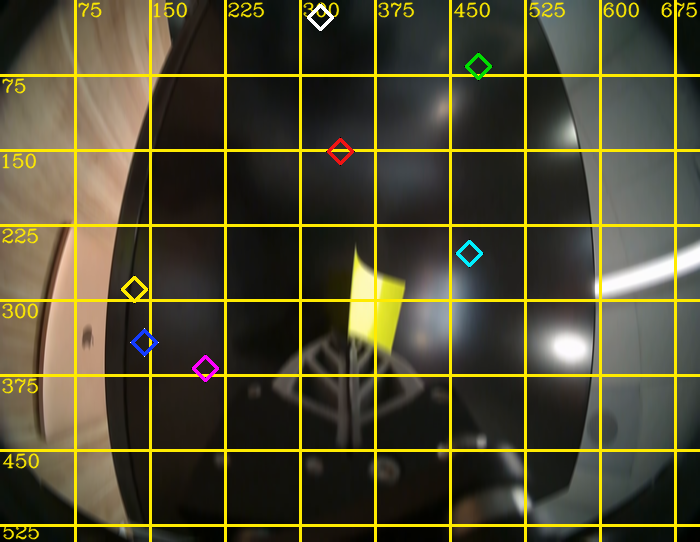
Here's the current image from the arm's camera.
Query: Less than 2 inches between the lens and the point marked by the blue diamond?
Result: No.
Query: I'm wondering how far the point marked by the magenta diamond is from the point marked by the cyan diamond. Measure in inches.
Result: 7.1 inches.
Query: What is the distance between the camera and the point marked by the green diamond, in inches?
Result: 7.8 inches.
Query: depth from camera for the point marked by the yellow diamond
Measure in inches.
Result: 5.5 inches.
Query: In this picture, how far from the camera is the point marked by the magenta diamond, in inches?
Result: 5.6 inches.
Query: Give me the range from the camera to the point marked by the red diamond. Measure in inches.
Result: 6.7 inches.
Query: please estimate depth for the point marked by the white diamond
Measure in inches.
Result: 7.1 inches.
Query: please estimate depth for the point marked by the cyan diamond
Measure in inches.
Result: 7.0 inches.
